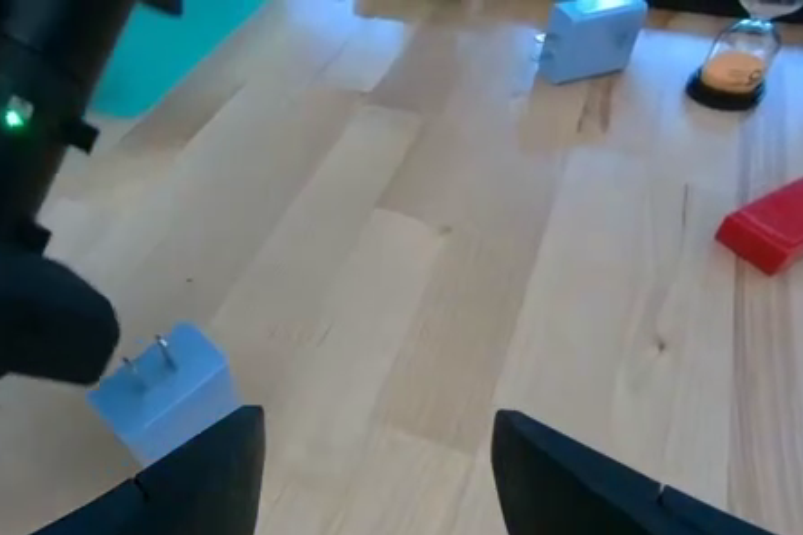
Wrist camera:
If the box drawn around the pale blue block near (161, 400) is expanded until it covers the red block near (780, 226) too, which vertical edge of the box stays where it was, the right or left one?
Left.

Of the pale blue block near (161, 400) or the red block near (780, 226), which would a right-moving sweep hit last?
The red block.

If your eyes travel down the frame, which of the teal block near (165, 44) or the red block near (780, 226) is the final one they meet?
The red block.

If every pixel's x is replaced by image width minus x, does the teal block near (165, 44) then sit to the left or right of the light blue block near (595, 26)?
Right.

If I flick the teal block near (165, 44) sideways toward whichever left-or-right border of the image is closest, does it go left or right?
Left.

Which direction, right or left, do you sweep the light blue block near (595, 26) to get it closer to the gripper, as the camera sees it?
Left.

